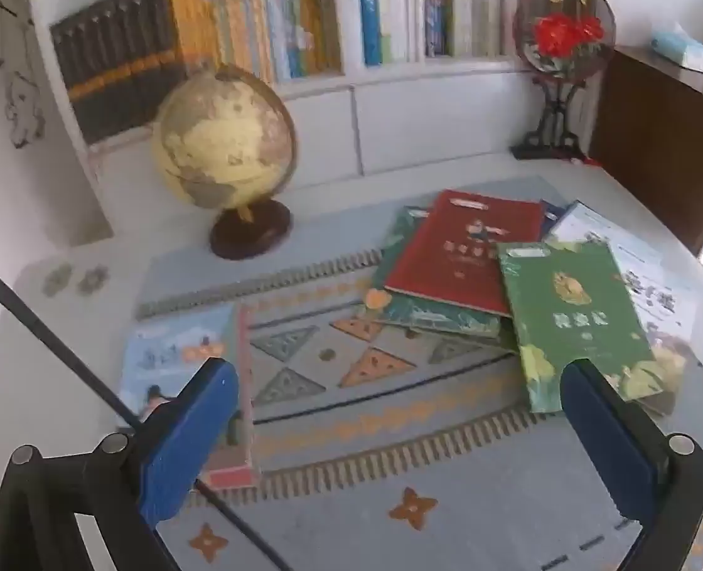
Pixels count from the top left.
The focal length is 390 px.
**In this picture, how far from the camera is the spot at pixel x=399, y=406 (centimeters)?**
About 37.9 cm from the camera.

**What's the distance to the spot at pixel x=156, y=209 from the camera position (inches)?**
Its depth is about 25.3 in.

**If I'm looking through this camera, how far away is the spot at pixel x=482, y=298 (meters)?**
Approximately 0.427 m.

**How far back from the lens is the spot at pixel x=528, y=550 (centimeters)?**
25.6 cm or so.

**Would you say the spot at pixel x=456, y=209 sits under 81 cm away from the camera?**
Yep

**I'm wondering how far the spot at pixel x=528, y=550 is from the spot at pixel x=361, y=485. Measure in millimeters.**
Roughly 166 mm in a straight line.

